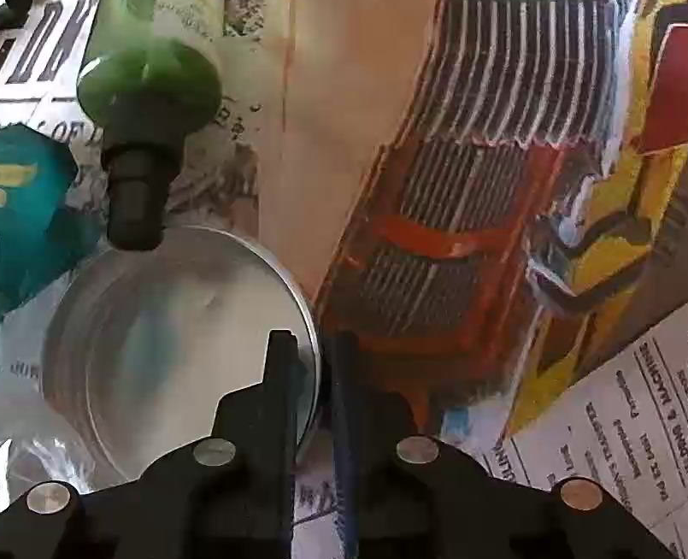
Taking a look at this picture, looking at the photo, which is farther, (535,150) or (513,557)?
(535,150)

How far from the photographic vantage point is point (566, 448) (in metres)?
0.119

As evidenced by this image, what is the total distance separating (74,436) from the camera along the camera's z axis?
0.386 ft

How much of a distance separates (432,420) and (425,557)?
58 mm

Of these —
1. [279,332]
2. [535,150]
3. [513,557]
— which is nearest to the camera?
[513,557]

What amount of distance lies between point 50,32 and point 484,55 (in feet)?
0.578

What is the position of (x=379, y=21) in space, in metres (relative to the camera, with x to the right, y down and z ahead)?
(0.013, -0.083, 0.157)

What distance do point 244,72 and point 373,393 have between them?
4.45 inches

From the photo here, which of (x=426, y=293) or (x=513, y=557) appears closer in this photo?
(x=513, y=557)

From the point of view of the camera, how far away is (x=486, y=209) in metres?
0.138

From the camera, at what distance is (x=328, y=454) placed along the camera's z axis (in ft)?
0.415

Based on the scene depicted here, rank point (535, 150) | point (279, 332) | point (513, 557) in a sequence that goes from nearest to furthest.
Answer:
point (513, 557), point (279, 332), point (535, 150)

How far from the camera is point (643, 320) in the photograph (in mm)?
124

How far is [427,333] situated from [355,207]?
3.9 cm

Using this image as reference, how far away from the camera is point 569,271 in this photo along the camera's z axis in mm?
130

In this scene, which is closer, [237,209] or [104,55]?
[104,55]

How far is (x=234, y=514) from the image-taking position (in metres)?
0.071

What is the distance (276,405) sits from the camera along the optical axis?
95 mm

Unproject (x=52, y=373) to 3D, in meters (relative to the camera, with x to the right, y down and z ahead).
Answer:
(-0.071, 0.025, 0.115)

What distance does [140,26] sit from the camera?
0.398ft

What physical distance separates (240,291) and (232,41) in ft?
0.302

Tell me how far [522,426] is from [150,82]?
0.128 meters

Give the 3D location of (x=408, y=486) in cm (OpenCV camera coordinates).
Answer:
(1.0, 3.2, 7.7)
